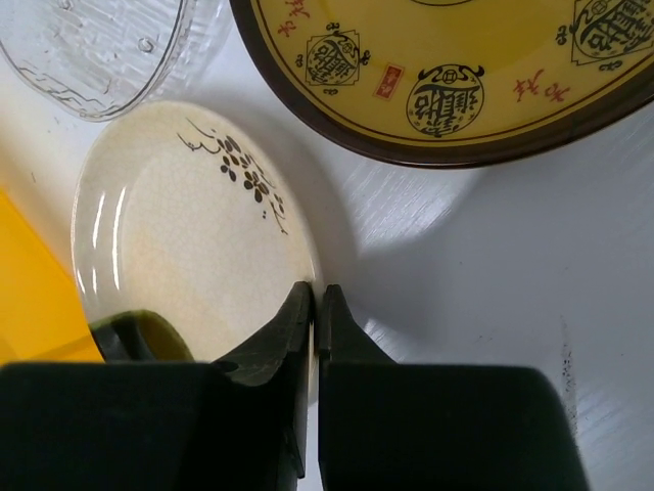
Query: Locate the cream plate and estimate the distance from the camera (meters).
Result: (184, 230), 0.186 metres
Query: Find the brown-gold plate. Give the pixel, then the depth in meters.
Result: (451, 61), 0.117 metres
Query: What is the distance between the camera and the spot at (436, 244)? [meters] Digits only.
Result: 0.132
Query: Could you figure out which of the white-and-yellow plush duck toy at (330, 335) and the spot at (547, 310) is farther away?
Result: Not visible
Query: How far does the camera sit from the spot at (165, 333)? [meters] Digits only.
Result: 0.204
